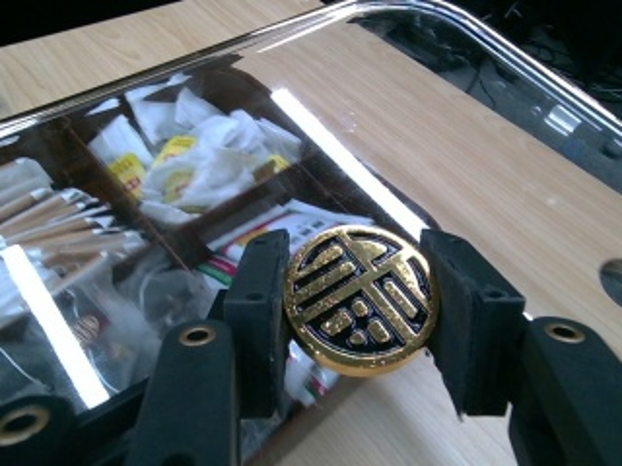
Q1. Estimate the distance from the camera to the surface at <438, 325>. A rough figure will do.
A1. Roughly 90 mm

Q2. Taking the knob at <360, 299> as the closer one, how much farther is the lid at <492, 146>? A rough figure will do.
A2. Roughly 298 mm

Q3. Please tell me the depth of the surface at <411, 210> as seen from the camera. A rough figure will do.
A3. Roughly 325 mm

